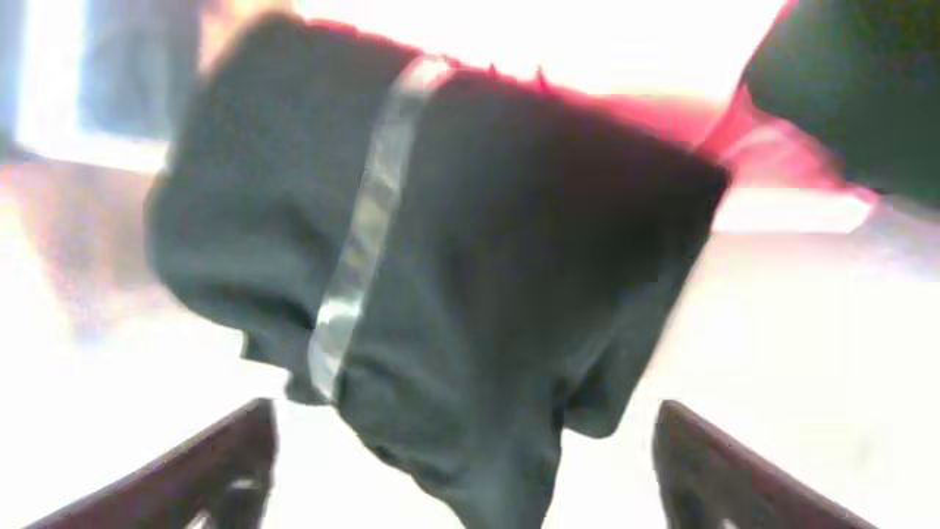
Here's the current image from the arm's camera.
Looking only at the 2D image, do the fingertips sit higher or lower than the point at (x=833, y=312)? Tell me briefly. The fingertips are lower in the 2D image.
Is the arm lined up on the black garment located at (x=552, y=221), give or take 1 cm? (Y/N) N
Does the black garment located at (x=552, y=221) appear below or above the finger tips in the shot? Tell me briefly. In the shot, the black garment located at (x=552, y=221) is above the finger tips.
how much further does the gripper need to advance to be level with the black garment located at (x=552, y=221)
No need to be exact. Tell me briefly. The approach-axis offset between the TCP and the black garment located at (x=552, y=221) is 6 cm.
